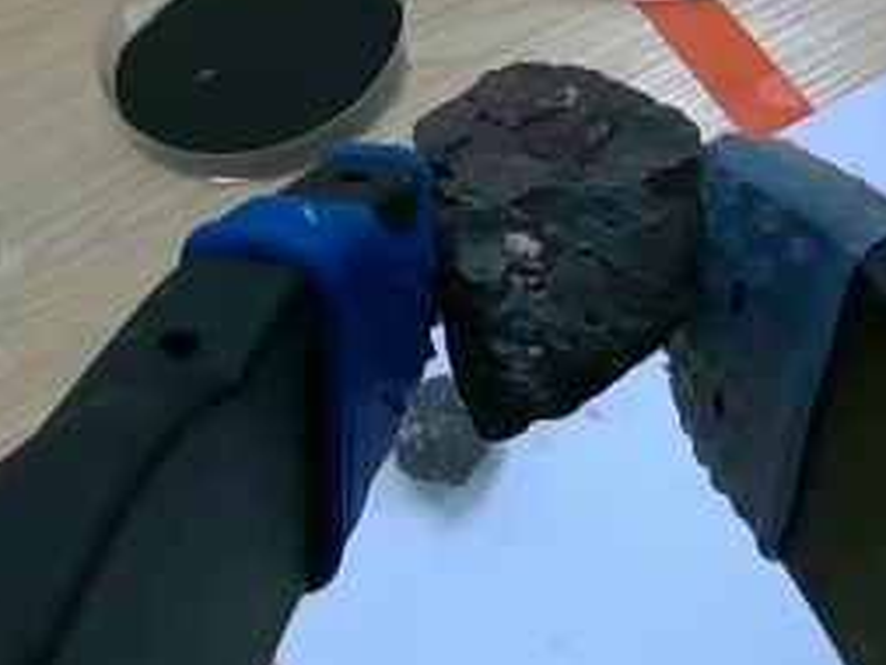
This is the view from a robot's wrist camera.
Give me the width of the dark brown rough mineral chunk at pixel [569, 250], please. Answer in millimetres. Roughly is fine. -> 25
